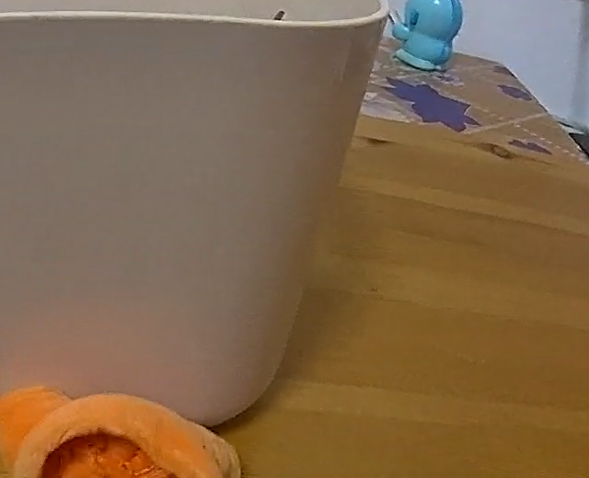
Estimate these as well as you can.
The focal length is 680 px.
the wooden table seen at (453, 346) z distance from camera - 24.5 cm
measured depth of the point at (107, 19) - 10.1 cm
the point at (282, 322) observed depth - 16.8 cm
the point at (384, 117) depth value - 41.7 cm
the point at (304, 130) distance from viewpoint - 12.8 cm
depth reading for the point at (45, 58) - 10.2 cm
the point at (291, 419) behind the point at (178, 123) (depth) - 8.3 cm
the wooden table seen at (453, 346) to the point at (45, 58) straight line - 18.5 cm
